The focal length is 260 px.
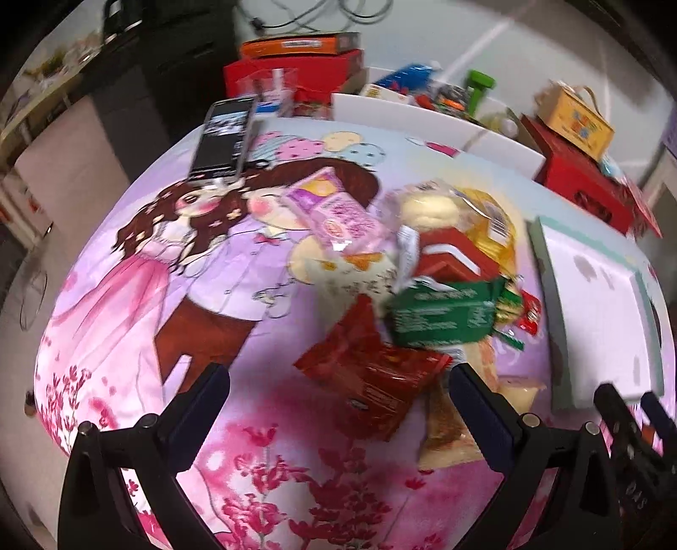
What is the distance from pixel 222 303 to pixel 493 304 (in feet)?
0.673

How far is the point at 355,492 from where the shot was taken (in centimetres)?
13.8

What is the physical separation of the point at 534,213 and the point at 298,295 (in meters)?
0.341

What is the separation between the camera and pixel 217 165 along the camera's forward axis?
0.277 meters

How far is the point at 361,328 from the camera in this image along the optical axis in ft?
0.513

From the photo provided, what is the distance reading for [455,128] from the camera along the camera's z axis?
0.347 meters

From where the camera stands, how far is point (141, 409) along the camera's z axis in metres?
0.156

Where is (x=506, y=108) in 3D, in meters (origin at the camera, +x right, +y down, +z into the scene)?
(0.458, -0.493, 0.460)

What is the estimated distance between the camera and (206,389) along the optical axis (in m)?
0.083

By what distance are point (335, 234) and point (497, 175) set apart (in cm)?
30.1

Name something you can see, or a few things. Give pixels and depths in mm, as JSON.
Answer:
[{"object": "red box", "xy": [457, 254], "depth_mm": 164}]

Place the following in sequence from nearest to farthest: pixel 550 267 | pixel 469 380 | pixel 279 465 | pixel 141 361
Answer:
1. pixel 469 380
2. pixel 279 465
3. pixel 141 361
4. pixel 550 267

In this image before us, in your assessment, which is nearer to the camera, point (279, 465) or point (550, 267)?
point (279, 465)

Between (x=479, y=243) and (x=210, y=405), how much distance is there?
227 millimetres

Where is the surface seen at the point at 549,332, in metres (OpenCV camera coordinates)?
(0.212, 0.041, 0.193)

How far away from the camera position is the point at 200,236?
0.240 metres

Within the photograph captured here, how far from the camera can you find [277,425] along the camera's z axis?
0.528 feet

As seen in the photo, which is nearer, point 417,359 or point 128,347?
point 417,359
